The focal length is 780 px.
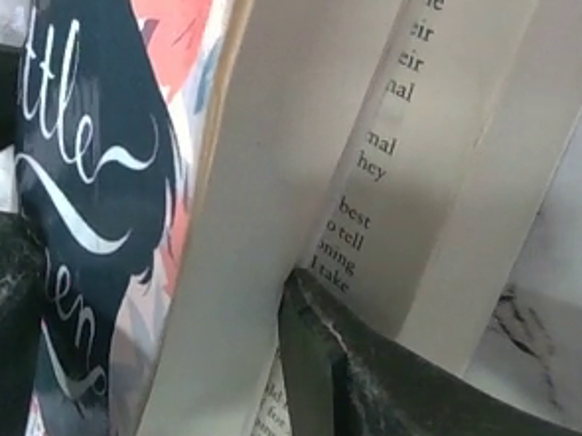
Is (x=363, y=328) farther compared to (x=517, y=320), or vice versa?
(x=517, y=320)

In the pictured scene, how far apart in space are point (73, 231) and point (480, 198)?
0.220ft

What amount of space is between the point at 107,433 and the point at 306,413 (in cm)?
3.5

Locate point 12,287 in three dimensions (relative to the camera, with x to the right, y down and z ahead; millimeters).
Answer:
(-48, 12, 130)

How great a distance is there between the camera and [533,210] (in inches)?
5.25

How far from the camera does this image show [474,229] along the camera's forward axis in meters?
0.128

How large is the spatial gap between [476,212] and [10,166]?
0.617ft

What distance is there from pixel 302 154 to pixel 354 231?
20 mm

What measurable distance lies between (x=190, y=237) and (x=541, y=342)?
0.068 meters

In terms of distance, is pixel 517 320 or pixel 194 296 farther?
pixel 517 320

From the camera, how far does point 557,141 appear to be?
126 millimetres

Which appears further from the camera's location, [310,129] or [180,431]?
[180,431]

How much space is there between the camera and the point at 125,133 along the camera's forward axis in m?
0.115

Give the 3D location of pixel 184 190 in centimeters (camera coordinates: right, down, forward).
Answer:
(-1.5, -0.4, 10.6)

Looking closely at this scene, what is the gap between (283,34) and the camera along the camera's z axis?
0.100 m

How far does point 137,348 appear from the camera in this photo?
4.70 inches

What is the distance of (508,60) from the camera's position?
0.113 metres

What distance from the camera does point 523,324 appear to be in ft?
0.467

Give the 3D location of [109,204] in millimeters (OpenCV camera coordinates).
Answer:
(-29, -2, 121)

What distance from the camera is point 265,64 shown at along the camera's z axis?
10.1cm

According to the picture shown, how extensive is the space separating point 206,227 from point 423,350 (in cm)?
4.8
